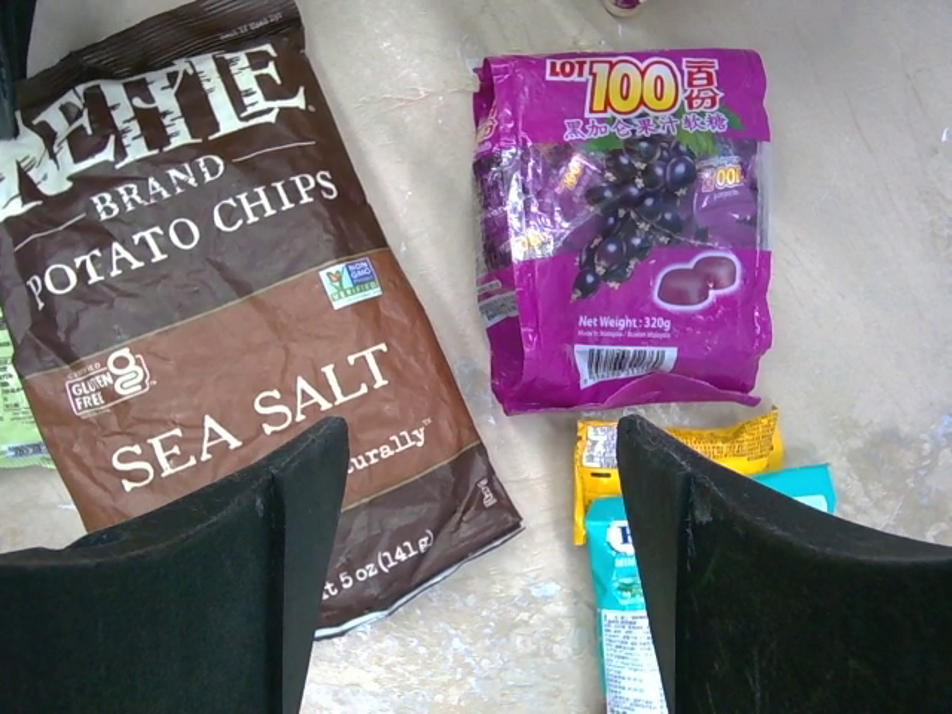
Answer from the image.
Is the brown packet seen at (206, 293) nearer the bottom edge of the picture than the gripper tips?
No.
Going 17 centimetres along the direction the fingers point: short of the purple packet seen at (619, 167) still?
No.
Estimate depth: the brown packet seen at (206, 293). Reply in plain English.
About 24.3 centimetres from the camera.
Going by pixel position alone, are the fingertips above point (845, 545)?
Yes.
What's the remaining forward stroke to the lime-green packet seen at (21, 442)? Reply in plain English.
Looks like 5.6 centimetres.
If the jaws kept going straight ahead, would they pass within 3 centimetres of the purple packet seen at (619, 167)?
No.
